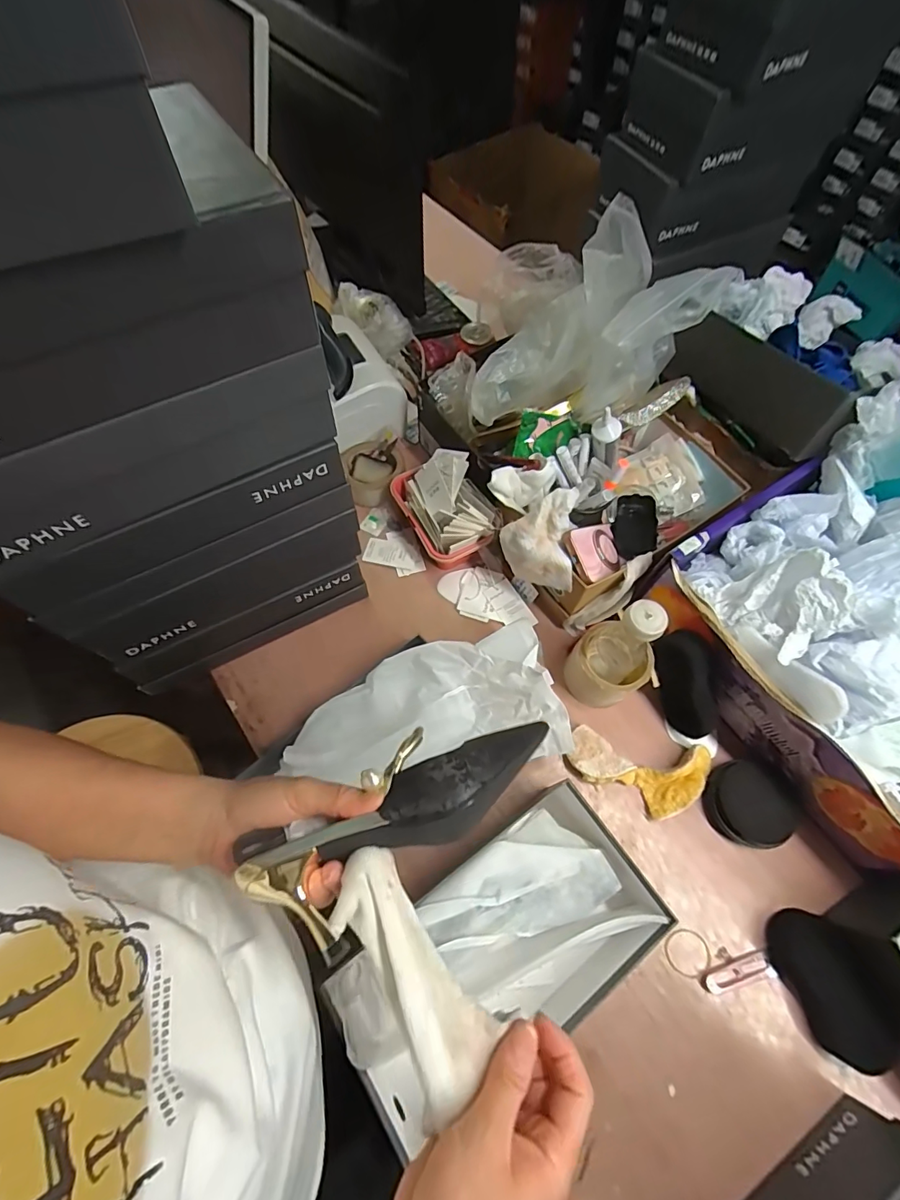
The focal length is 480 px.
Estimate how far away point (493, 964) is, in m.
0.420
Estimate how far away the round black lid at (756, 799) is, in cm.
57.0
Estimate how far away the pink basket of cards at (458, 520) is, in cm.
69.3
